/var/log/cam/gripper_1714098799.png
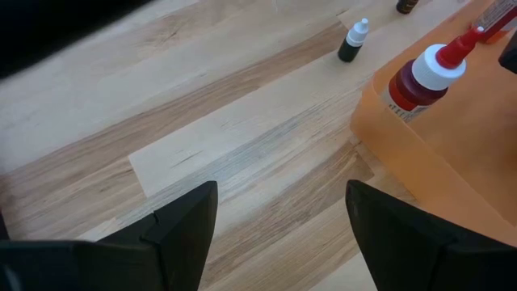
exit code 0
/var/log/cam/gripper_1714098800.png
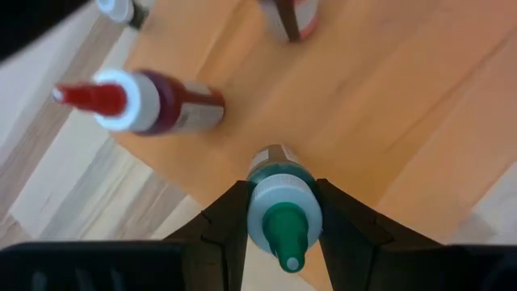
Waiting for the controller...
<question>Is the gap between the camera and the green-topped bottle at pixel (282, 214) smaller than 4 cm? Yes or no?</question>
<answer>no</answer>
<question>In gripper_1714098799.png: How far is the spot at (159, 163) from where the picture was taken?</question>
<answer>about 23.3 cm</answer>
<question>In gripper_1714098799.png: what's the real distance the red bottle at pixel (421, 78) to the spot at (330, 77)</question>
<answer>about 10.9 cm</answer>
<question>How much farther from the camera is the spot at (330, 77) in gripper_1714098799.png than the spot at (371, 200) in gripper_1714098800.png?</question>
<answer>8.4 cm</answer>
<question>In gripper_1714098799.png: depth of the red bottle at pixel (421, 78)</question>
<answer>about 17.4 cm</answer>
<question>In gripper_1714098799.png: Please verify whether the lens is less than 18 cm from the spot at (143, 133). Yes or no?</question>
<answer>no</answer>
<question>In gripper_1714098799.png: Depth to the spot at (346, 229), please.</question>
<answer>about 22.4 cm</answer>
